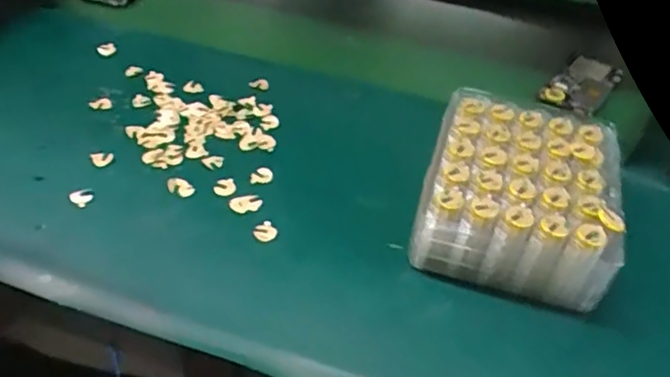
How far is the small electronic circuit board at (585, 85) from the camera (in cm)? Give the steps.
Endpoints: (537, 98), (622, 71)
True size ≈ 10.4 cm
Size in pixels = √((622 − 537)² + (98 − 71)²) = 89 px
Focal length ≈ 600 px
Depth = focal length × true size / size in pixels = 600 × 10.4 / 89 = 70.1 cm
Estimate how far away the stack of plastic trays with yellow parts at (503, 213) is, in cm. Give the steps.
Endpoints: (425, 172), (624, 226)
True size ≈ 17.2 cm
Size in pixels = √((624 − 425)² + (226 − 172)²) = 206 px
Depth = focal length × true size / size in pixels = 600 × 17.2 / 206 = 50.1 cm
